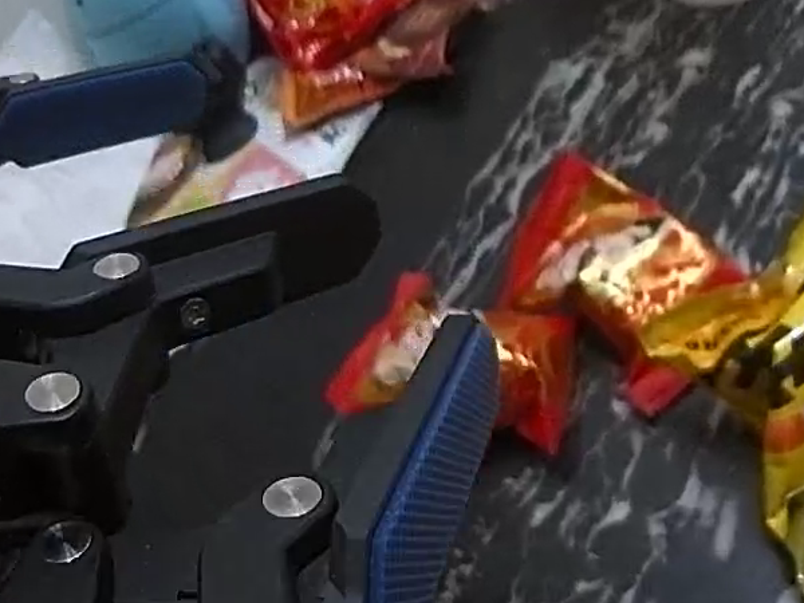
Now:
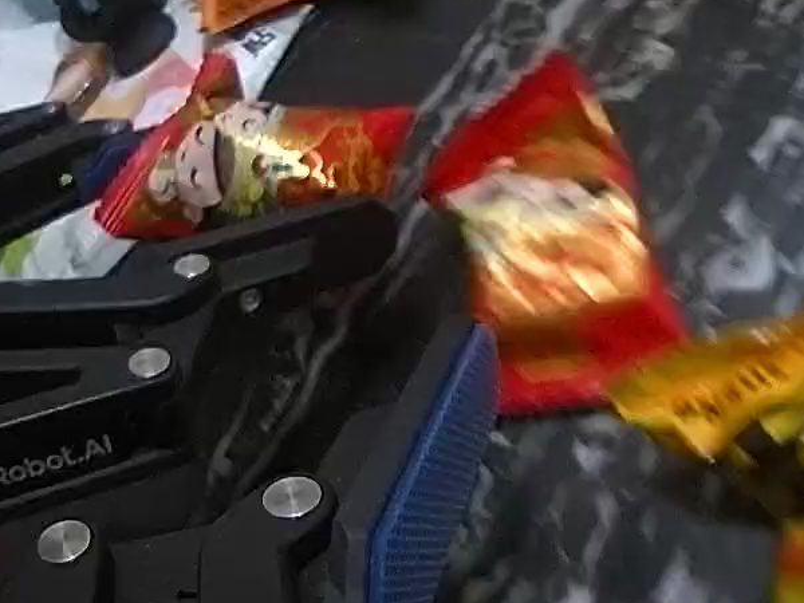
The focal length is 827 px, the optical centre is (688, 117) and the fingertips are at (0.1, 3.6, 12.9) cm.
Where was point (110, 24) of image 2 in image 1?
[199, 119]
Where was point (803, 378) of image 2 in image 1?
[772, 315]
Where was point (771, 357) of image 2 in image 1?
[749, 308]
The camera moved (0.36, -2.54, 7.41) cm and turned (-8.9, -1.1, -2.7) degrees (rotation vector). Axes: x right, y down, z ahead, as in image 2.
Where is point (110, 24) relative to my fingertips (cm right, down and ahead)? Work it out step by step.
Same point in image 1: (199, 119)
Lens distortion: too large to triangulate
Depth ≈ 25.6 cm
Right of the camera ≈ -21.9 cm
Down from the camera ≈ -3.5 cm
Offset = (right, down, depth) − fingertips = (-21.9, -3.5, 25.6) − (0.1, 3.6, 12.9) = (-22.0, -7.1, 12.7) cm
Between the fingers? no
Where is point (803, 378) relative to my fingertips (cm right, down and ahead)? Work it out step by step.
Same point in image 1: (772, 315)
Lens distortion: small
With the camera's turn undone = (772, 315) rotated by (8.9, 1.1, 2.7) degrees = (780, 187)
Shift in y = 187 − 378 = -191 px
Pixels from centre = 187 − 117 = 70 px
Depth = (focal length × move down − pixels from centre × move ahead) ÷ shift = (827 × (-2.54) − 70 × 7.41) ÷ (-191) = (-2100.58 − 518.7) ÷ (-191) = -2619.28 ÷ (-191) = 13.7 cm
Right of the camera ≈ 2.0 cm
Down from the camera ≈ 4.5 cm
Offset = (right, down, depth) − fingertips = (2.0, 4.5, 13.7) − (0.1, 3.6, 12.9) = (1.9, 0.9, 0.8) cm
Between the fingers? maybe
